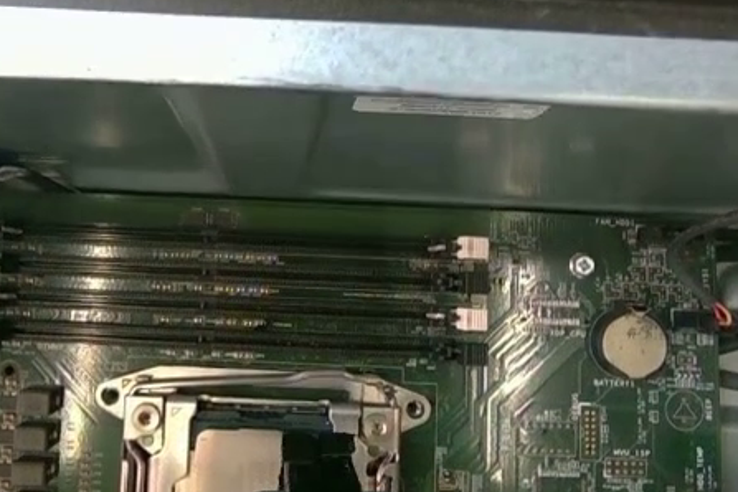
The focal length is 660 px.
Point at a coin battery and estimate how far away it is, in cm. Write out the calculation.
Pixel: (629, 339)
Opposite edges: (601, 314), (658, 372)
Size in the image = sqrt((658 - 601)**2 + (372 - 314)**2) = 81 px
True size ~ 2.3 cm
Distance from the camera = focal length * true size / size in the image = 660 * 2.3 / 81 = 18.7 cm
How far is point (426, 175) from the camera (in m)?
0.166
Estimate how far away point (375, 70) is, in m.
0.060
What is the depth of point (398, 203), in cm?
20.3
